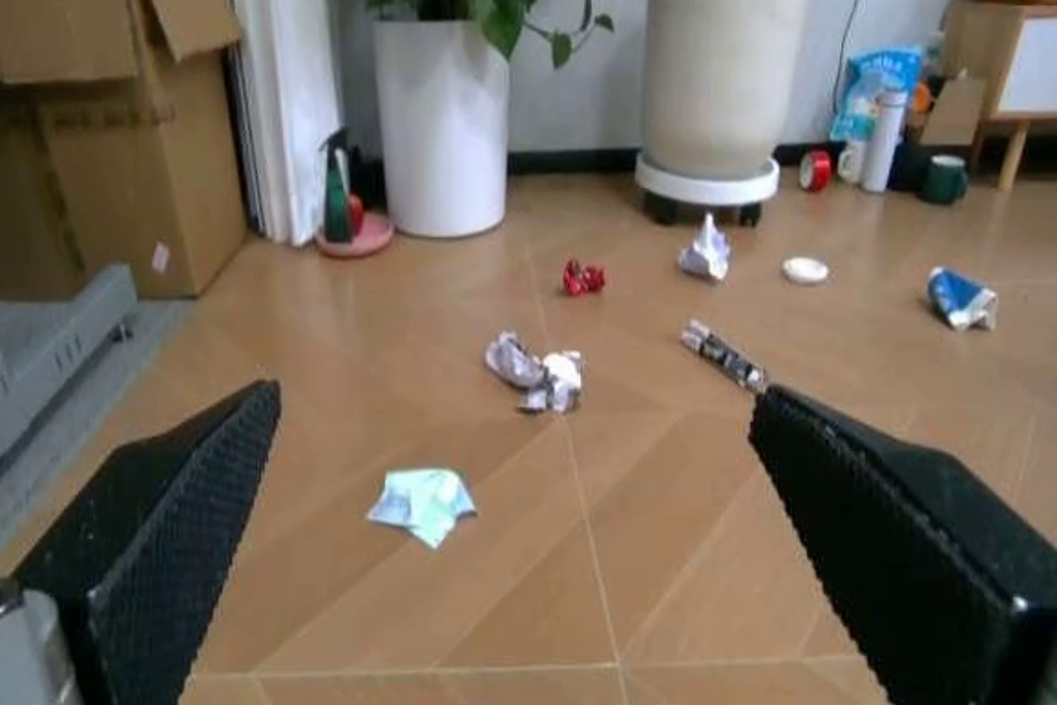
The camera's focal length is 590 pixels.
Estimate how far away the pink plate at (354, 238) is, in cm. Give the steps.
Physical size ≈ 20.6 cm
Edges: (322, 253), (389, 224)
Apparent size = √((389 − 322)² + (253 − 224)²) = 73 px
Depth = focal length × physical size / apparent size = 590 × 20.6 / 73 = 166.5 cm
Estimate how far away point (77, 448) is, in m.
0.962
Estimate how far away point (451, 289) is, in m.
1.367
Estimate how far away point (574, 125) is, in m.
2.008
